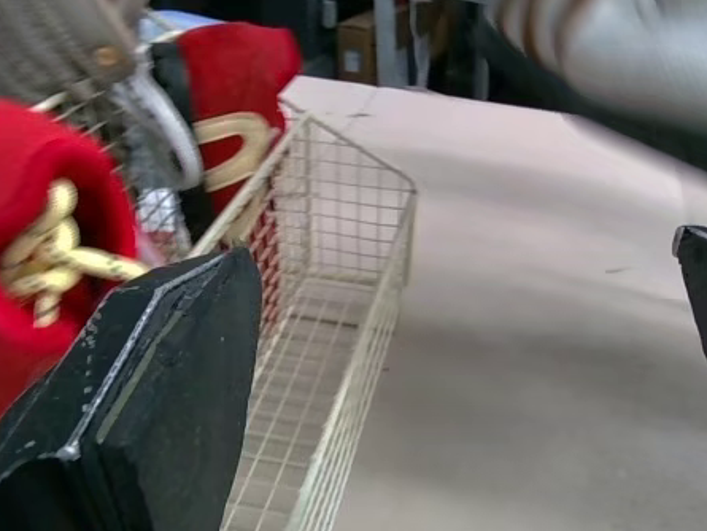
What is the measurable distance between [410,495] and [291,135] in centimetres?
19.2

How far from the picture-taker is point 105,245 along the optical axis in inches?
7.20

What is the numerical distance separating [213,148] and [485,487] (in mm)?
216

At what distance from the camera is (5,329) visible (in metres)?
0.156

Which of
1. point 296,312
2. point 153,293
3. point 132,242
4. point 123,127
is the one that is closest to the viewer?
point 153,293

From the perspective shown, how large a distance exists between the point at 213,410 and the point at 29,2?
0.736 ft

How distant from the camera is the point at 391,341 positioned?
0.409 meters

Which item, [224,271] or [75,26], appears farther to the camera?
[75,26]

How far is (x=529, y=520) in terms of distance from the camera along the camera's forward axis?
1.001ft

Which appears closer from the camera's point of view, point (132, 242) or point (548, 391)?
point (132, 242)

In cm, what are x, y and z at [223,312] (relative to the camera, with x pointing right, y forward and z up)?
(-1.7, 8.4, -0.6)

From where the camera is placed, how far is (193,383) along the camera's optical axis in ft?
0.237

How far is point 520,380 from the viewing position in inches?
14.94

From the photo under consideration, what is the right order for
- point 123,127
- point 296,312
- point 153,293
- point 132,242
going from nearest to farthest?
1. point 153,293
2. point 132,242
3. point 123,127
4. point 296,312

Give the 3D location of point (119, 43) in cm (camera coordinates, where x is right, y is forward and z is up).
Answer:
(-9.5, 25.5, 9.1)

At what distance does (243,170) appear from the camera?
30.4 cm

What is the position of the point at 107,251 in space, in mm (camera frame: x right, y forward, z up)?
(-70, 183, 4)

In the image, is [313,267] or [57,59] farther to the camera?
[313,267]

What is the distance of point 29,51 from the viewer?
0.244 m

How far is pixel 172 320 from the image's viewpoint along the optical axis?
0.237 feet

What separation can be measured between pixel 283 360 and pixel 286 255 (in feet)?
0.266

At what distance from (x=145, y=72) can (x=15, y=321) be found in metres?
0.149

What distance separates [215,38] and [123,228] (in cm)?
14.0
